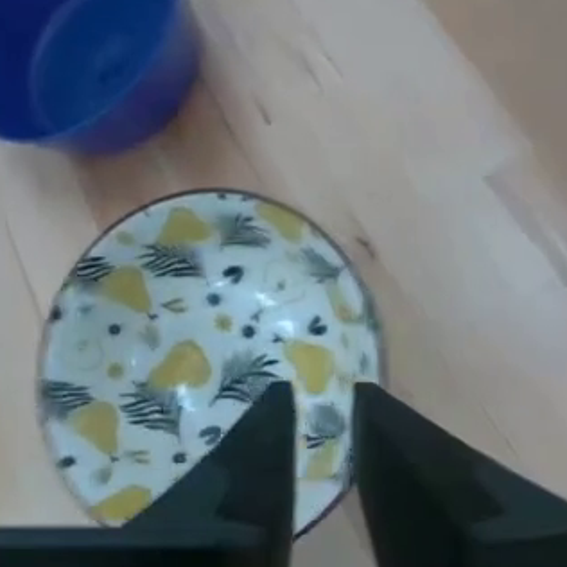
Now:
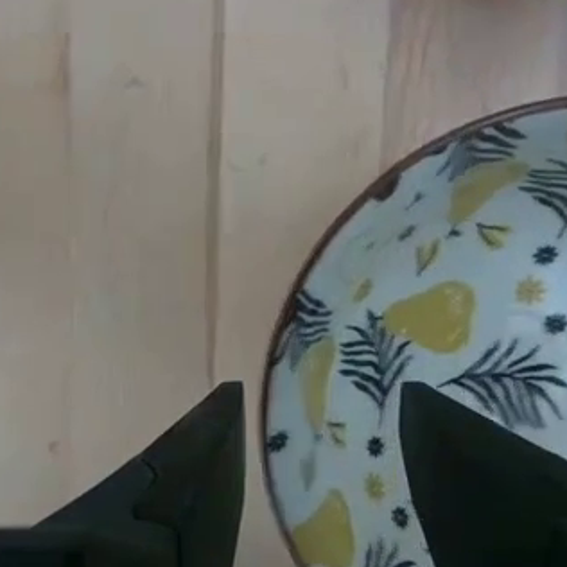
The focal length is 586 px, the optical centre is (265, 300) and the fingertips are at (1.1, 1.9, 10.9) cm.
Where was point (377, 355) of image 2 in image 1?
[159, 405]
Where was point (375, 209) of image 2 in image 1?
[60, 327]
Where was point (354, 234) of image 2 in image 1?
[59, 344]
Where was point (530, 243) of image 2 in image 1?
[199, 298]
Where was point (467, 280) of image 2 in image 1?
[186, 337]
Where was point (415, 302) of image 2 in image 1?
[164, 364]
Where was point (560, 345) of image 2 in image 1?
[259, 341]
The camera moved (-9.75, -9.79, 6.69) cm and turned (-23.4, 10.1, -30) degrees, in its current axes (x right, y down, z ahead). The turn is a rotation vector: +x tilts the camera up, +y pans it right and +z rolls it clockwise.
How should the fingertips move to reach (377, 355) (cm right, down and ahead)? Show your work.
In image 1: (159, 405)
Lens distortion: small
Without the rotation = (159, 405) rotated by (23.4, -10.1, 30) degrees = (69, 69)
Disparity in x = 69 - 377 = -308 px
Pixels from centre = 69 - 265 = -196 px
Depth = (focal length · move right - pixels from centre · move ahead) / disparity = (586 · (-9.75) - (-196) · 6.69) / (-308) = (-5713.5 - (-1311.24)) / (-308) = -4402.26 / (-308) = 14.3 cm
Right of the camera = (x - centre x) · depth / focal length = (377 - 265) · 14.3 / 586 = 2.7 cm
Down from the camera = (y - centre y) · depth / focal length = (355 - 300) · 14.3 / 586 = 1.3 cm
Offset = (right, down, depth) - fingertips = (2.7, 1.3, 14.3) - (1.1, 1.9, 10.9) = (1.6, -0.6, 3.4) cm
Between the fingers? no
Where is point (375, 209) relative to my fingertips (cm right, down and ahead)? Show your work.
In image 1: (60, 327)
Lens distortion: small
Without the rotation = (60, 327) rotated by (23.4, -10.1, 30) degrees = (-6, -84)
Disparity in x = -6 - 375 = -381 px
Pixels from centre = -6 - 265 = -271 px
Depth = (focal length · move right - pixels from centre · move ahead) / disparity = (586 · (-9.75) - (-271) · 6.69) / (-381) = (-5713.5 - (-1812.99)) / (-381) = -3900.51 / (-381) = 10.2 cm
Right of the camera = (x - centre x) · depth / focal length = (375 - 265) · 10.2 / 586 = 1.9 cm
Down from the camera = (y - centre y) · depth / focal length = (209 - 300) · 10.2 / 586 = -1.6 cm
Offset = (right, down, depth) - fingertips = (1.9, -1.6, 10.2) - (1.1, 1.9, 10.9) = (0.8, -3.5, -0.7) cm
Between the fingers? no
